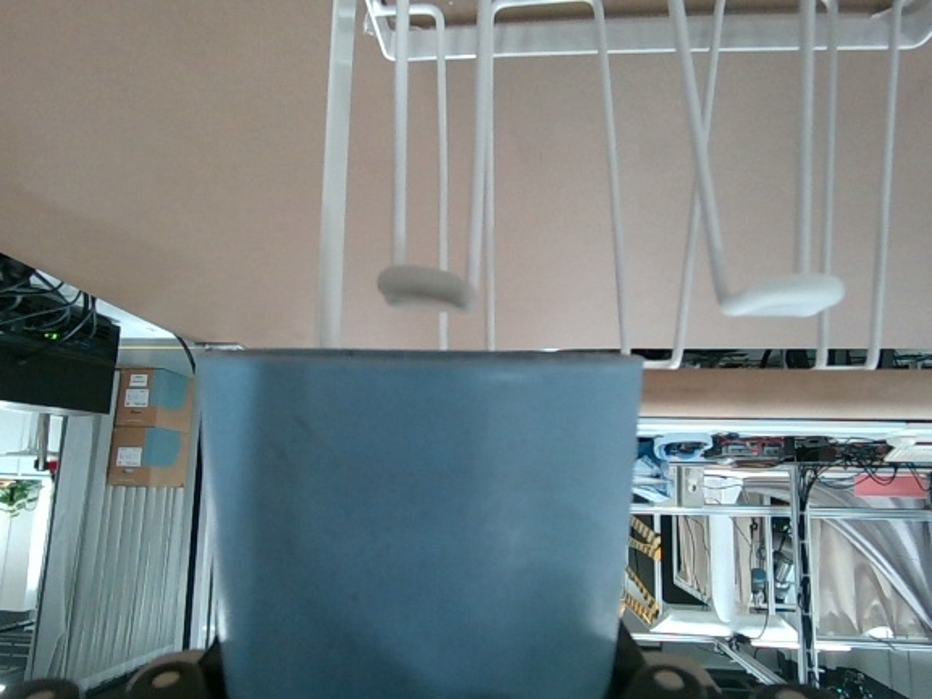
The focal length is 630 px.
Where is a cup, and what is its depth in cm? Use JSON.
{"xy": [420, 557], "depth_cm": 8.5}
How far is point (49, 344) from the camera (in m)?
0.72
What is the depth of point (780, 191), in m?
0.41
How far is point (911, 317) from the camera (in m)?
0.67
